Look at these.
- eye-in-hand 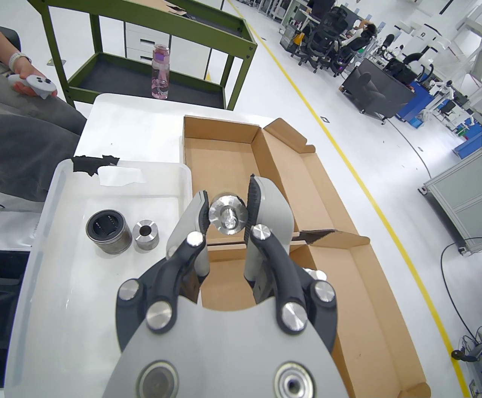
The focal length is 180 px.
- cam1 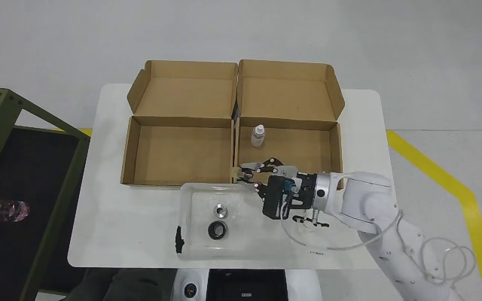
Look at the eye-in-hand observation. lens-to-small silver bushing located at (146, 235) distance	30.6 centimeters.
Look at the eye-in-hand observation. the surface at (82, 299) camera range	26.0 centimeters.
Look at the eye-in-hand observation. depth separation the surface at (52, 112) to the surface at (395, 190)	148.6 centimeters.
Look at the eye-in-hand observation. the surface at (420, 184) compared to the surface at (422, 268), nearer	The surface at (422, 268).
